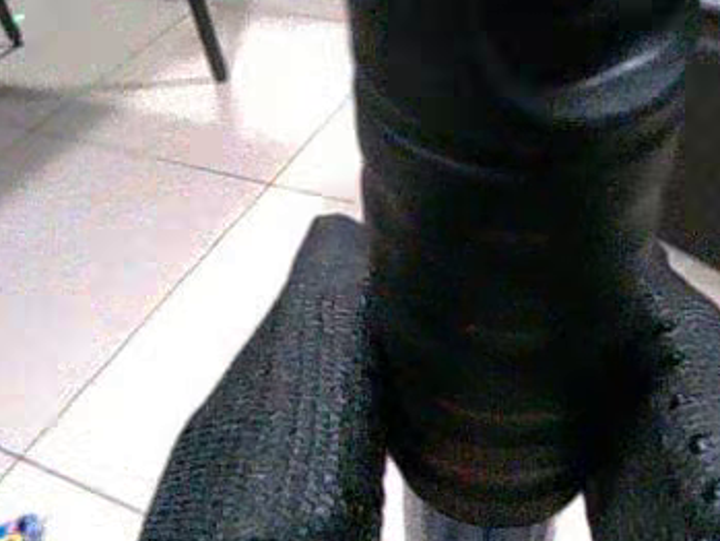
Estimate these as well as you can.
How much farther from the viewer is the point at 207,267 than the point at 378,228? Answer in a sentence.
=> I'd say 44.8 in.
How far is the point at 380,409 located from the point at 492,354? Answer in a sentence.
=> That's roughly 0.4 in.
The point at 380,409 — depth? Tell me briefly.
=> 2.8 in from the camera.
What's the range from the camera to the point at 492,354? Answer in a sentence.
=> The point at 492,354 sits about 2.6 in away.
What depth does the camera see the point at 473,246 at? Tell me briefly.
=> Depth: 2.4 in.
